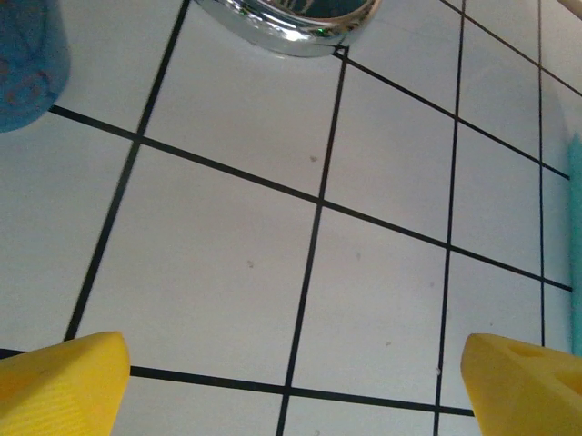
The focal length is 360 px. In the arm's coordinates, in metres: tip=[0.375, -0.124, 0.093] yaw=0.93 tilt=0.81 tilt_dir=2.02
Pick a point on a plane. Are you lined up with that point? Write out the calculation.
Plane: pixel (576, 236)
Going straight down, the gripper lands at: (213, 331)
Error right in the image: about 0.304 m
Error up in the image: about 0.069 m
Image right, in the arm's axes = (cos(yaw), sin(yaw)) = (cos(0.93), sin(0.93)) = (0.598, 0.802)
Image up, in the arm's axes = (-sin(yaw), cos(yaw)) = (-0.802, 0.598)
Move = error right * image right + error up * image up = 0.304 * (0.598, 0.802) + 0.069 * (-0.802, 0.598) = (0.126, 0.285) m
Goal = tip + move = (0.375, -0.124) + (0.126, 0.285) = (0.501, 0.161) m
Length of the move = sqrt(0.126^2 + 0.285^2) = 0.312 m
Lined up (within 0.02 m)? 0.312 >= 0.02, so no
